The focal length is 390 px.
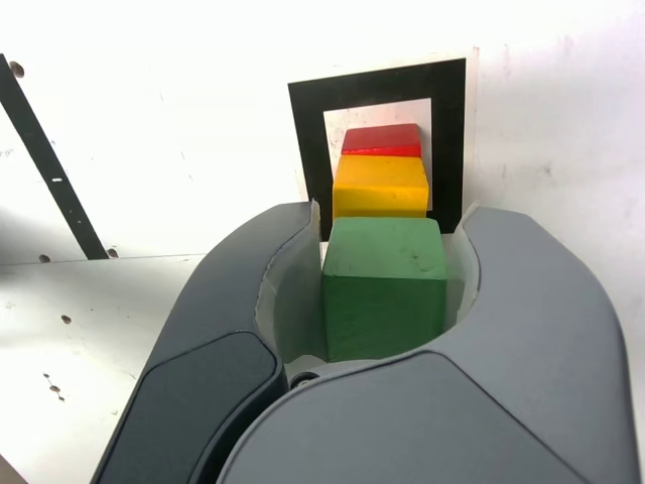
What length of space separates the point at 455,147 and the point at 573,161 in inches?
2.67

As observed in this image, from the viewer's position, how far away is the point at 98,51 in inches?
8.99

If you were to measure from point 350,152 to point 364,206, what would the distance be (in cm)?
4.2

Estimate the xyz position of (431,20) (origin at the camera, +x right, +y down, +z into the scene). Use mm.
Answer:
(57, -113, 198)

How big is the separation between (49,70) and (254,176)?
5.46 inches

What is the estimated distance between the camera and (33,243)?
1.026ft

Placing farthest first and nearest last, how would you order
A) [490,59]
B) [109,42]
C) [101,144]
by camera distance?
[101,144] > [109,42] > [490,59]

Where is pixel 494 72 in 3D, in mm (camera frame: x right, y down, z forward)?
(92, -90, 206)

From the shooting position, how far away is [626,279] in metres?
0.257

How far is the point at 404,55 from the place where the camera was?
20.8 centimetres

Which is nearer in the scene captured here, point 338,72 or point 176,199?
point 338,72

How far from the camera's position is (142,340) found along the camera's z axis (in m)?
0.355

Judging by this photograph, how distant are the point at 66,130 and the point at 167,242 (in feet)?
0.323

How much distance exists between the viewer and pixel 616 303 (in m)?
0.268

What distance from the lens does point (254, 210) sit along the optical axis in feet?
0.885

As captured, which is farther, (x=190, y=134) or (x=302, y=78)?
(x=190, y=134)

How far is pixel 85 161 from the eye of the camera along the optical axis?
0.268 metres

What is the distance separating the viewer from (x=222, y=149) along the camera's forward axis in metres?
0.250

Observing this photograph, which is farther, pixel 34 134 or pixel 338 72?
pixel 34 134

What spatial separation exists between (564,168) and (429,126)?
83 millimetres

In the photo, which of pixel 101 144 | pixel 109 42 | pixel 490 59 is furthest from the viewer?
pixel 101 144

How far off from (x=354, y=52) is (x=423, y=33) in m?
0.037

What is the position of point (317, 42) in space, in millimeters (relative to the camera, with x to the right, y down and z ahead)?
(-1, -107, 211)
